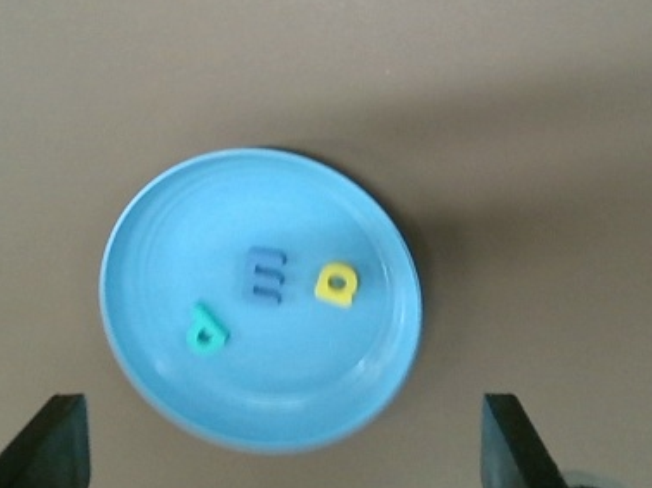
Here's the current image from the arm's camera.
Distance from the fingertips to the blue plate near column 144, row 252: 27.2 cm.
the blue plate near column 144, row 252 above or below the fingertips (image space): Above.
